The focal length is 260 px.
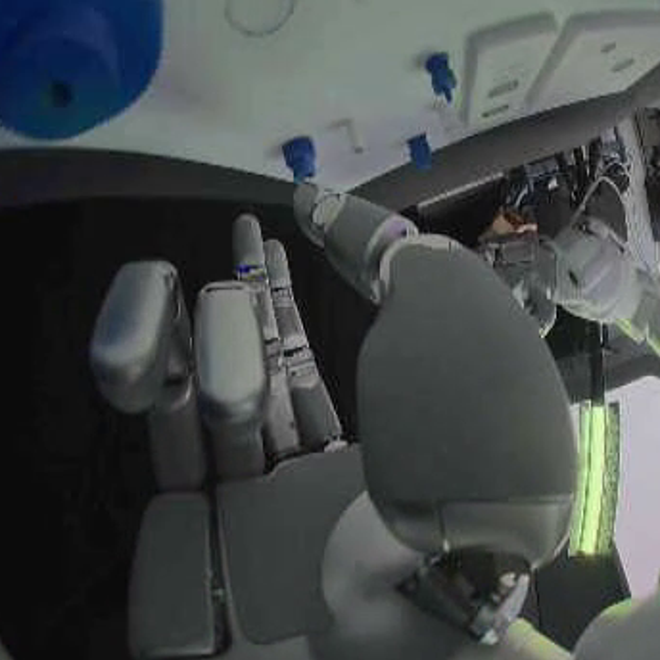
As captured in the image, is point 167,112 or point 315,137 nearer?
point 167,112

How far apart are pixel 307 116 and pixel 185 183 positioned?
0.311 ft

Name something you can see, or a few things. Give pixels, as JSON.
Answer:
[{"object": "blue gear", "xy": [64, 27]}]

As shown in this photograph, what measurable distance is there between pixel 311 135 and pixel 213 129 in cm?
7.0

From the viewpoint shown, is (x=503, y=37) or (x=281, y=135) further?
(x=281, y=135)

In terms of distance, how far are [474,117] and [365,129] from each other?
105 millimetres

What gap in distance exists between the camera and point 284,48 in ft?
0.27

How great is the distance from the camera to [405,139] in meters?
0.21

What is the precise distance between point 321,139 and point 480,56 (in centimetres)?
11.6

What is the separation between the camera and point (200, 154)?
5.17 inches

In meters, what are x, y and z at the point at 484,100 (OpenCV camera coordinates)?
(0.118, -0.139, 0.144)

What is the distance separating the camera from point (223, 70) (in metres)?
0.08

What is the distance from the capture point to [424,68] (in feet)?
0.37

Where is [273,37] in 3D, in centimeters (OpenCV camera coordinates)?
(-2.4, -9.0, 7.4)

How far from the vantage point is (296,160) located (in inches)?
6.22

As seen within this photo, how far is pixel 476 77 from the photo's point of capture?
0.12 meters

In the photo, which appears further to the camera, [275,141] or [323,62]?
[275,141]

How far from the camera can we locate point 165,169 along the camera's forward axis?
130 millimetres
